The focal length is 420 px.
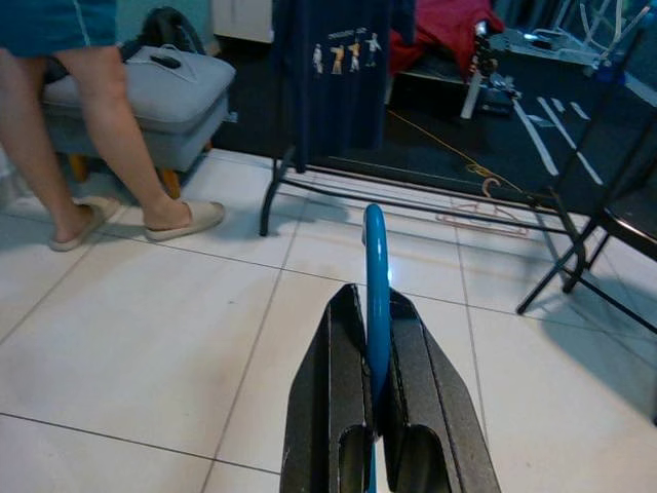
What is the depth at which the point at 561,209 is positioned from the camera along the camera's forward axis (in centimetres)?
134.1

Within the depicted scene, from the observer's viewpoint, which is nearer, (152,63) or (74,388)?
(74,388)

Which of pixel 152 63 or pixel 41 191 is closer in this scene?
pixel 41 191

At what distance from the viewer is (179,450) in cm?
77.5

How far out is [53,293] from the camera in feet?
3.27

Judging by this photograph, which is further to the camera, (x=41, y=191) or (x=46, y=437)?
(x=41, y=191)

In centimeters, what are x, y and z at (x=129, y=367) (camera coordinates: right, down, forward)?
(-42.2, 27.3, 88.1)

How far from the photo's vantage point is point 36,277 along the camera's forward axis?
1.02 m

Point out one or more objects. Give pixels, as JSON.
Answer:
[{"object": "blue hanger", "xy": [376, 258]}]

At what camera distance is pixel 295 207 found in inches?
54.10

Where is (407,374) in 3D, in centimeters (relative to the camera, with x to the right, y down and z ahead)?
(1.4, 2.4, 7.4)

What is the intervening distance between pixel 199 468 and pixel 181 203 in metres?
0.70

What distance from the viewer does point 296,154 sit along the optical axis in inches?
43.57

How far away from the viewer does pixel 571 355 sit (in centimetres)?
104.6

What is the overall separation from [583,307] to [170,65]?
143.5 centimetres

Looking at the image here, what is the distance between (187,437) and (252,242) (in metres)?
0.56

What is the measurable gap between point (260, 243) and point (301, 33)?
0.57 meters

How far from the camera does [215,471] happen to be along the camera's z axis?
29.76 inches
